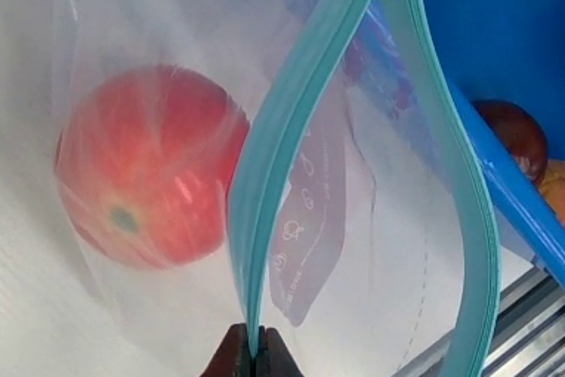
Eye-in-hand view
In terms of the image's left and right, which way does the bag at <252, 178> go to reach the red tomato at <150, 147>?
Left
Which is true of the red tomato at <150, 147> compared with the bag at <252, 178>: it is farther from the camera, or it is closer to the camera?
Farther
